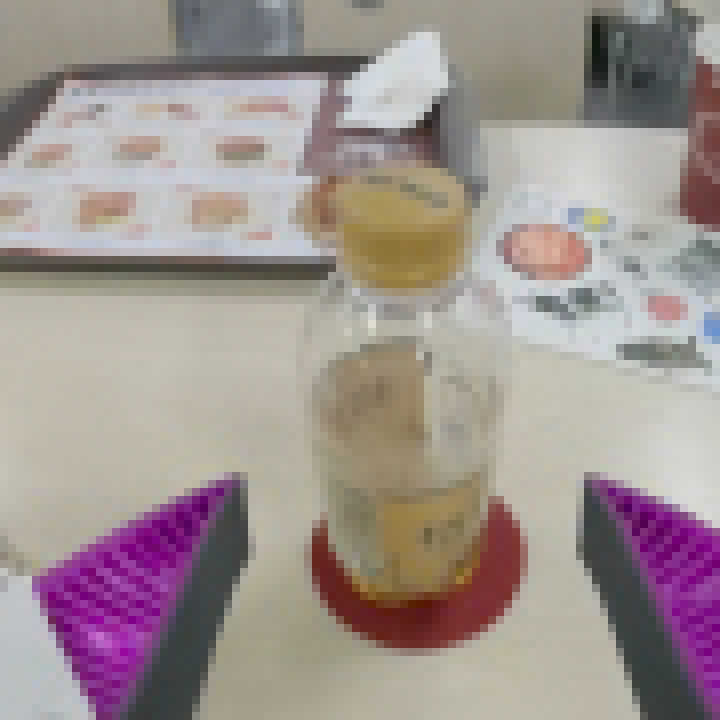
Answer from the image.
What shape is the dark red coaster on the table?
Round and flat
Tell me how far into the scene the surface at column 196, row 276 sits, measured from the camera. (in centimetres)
Approximately 42.4 centimetres
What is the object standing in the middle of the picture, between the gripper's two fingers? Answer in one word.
Bottle
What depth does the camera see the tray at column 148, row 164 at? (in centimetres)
Approximately 50.3 centimetres
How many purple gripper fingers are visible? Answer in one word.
Two
